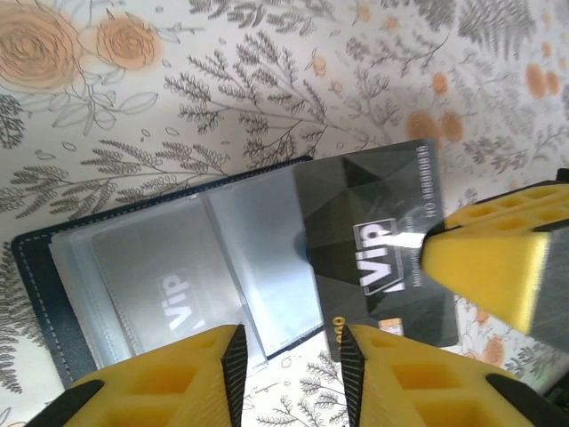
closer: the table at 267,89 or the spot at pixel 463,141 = the table at 267,89
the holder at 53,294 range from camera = 14.5 cm
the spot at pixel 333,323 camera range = 14.1 cm
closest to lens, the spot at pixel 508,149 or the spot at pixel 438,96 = the spot at pixel 438,96
